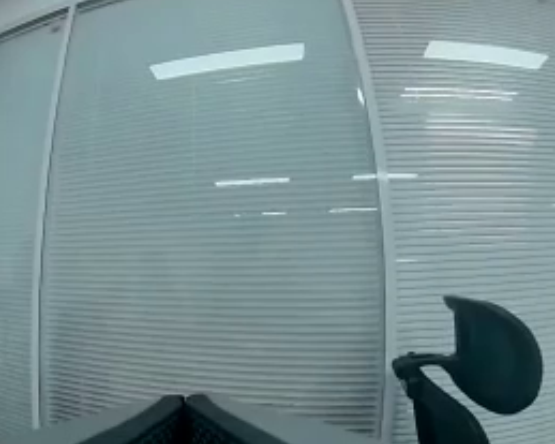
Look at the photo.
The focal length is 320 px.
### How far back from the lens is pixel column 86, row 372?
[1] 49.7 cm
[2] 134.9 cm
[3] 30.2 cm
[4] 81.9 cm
4

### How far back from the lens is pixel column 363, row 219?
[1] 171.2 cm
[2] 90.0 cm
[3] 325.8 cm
2

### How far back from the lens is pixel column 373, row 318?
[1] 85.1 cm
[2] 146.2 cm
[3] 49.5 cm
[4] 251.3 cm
1

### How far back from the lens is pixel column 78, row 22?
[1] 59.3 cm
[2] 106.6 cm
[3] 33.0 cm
2

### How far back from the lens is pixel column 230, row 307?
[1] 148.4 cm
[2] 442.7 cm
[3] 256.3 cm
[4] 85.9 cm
4

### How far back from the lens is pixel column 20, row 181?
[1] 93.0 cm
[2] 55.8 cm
1

